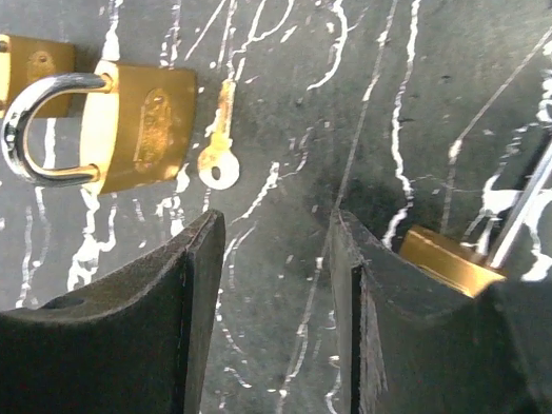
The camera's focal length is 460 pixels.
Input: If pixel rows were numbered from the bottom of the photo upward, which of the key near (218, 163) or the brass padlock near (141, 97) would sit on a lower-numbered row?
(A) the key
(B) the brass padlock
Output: (A)
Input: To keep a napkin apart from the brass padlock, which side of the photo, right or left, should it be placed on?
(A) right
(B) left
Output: (A)
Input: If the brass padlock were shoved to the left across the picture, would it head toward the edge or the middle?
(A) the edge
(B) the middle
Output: (A)
